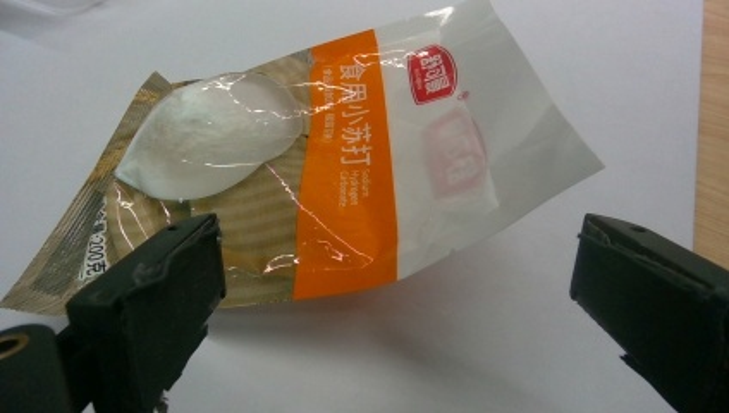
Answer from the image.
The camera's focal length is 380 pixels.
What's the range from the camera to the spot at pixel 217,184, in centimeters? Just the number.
15.3
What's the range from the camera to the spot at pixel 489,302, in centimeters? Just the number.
16.6
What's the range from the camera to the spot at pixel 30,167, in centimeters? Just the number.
20.5
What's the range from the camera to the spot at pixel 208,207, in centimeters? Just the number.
14.8
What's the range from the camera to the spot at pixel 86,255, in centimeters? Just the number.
14.5
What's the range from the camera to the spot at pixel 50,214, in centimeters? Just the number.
18.7
